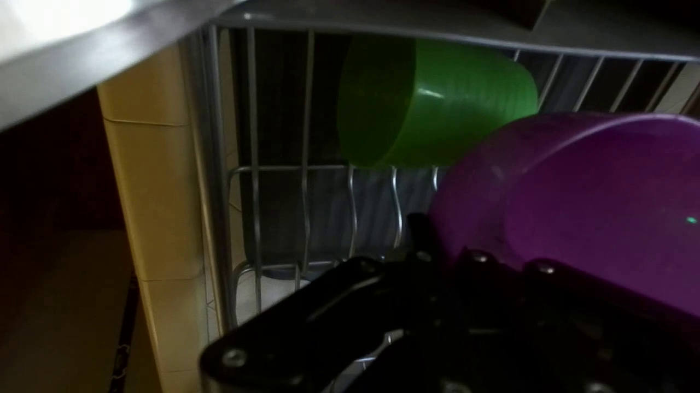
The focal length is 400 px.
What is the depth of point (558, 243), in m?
0.188
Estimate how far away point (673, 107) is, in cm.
29.1
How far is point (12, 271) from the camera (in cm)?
101.9
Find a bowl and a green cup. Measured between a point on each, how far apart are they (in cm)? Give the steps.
Bowl: pixel (607, 202), depth ≈ 17.6 cm
Green cup: pixel (437, 103), depth ≈ 16.5 cm
Offset across the image ≈ 8.7 cm
Depth offset = 17.6 - 16.5 = 1.1 cm
Total distance = √(offset across the image² + depth offset²) = √(8.7² + 1.1²) = 8.8 cm
